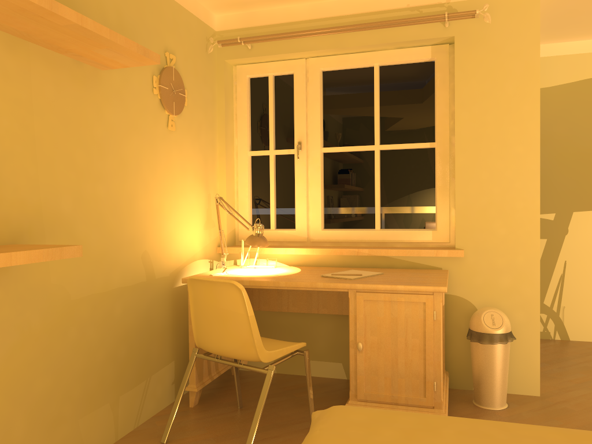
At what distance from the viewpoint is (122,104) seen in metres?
2.49

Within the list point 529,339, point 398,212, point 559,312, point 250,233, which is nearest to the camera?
point 529,339

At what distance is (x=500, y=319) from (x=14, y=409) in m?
2.31

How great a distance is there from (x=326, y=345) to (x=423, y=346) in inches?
38.1

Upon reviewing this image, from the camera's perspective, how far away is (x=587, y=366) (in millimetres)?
3483

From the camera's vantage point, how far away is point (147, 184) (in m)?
2.68

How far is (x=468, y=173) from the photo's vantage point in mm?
3021

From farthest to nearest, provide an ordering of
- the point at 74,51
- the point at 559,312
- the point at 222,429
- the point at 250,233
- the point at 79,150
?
the point at 559,312, the point at 250,233, the point at 222,429, the point at 79,150, the point at 74,51

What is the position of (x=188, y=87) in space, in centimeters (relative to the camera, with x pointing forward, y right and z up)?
(310, -65, 81)

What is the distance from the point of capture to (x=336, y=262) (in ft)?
10.7

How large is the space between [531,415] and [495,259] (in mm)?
854

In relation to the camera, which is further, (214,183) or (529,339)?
(214,183)

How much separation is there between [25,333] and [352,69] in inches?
96.5

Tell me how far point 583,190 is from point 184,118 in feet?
10.4

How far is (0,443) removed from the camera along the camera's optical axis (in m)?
1.81

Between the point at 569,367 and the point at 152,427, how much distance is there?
2.72m

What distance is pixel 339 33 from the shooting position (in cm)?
322

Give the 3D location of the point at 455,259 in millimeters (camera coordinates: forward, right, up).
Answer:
(3057, 950, -226)

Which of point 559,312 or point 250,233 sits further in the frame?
point 559,312

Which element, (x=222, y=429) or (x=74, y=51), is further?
(x=222, y=429)

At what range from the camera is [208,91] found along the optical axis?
3.35 m

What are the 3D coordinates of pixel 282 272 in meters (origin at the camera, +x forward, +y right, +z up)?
(3.00, -0.08, -0.30)

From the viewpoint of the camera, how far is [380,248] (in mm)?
3210
